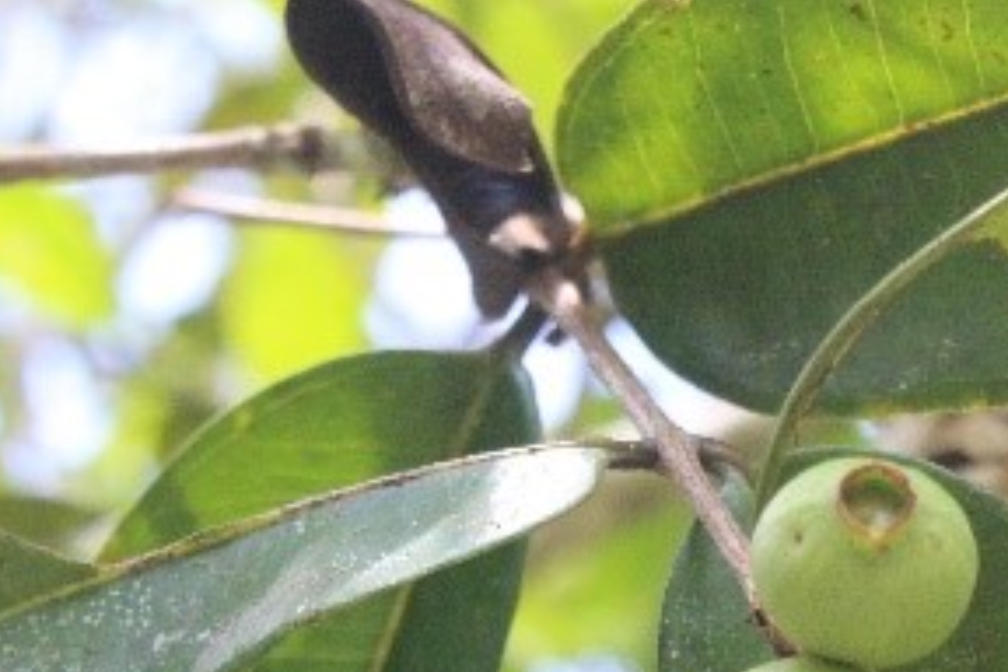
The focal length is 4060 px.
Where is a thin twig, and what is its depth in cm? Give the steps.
Pixel: (645, 418)
Opposite edges: (544, 271), (757, 607)
Size in pixels = √((757 - 544)² + (607 - 271)²) = 398 px
Actual size ≈ 4.1 cm
Depth = focal length × actual size / size in pixels = 4060 × 4.1 / 398 = 41.8 cm
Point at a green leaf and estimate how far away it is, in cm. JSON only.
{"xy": [988, 225], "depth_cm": 37.4}
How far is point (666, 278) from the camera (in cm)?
46.3
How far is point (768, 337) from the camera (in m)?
0.454
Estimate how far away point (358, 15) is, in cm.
44.4
